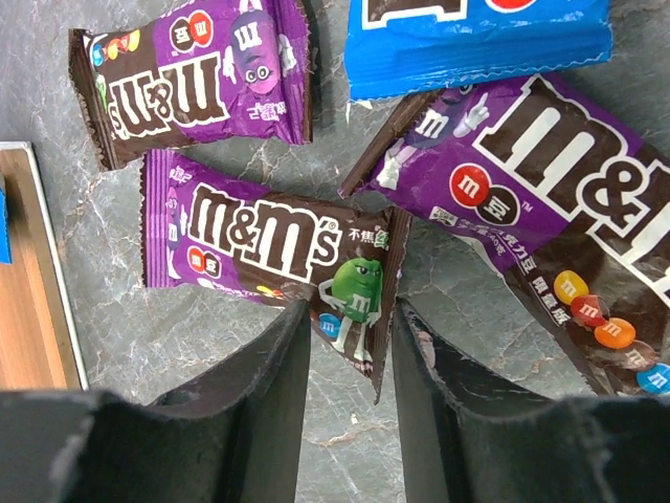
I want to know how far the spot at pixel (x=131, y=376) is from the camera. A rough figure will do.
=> approximately 29 cm
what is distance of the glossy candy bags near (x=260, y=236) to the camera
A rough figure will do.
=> approximately 16 cm
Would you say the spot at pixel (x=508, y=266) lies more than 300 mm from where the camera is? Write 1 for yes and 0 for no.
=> 0
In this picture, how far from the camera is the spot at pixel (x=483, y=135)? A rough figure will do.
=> approximately 11 cm
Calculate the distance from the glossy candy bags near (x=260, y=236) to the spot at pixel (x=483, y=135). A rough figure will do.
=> approximately 8 cm
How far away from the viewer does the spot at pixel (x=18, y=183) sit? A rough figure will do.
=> approximately 28 cm
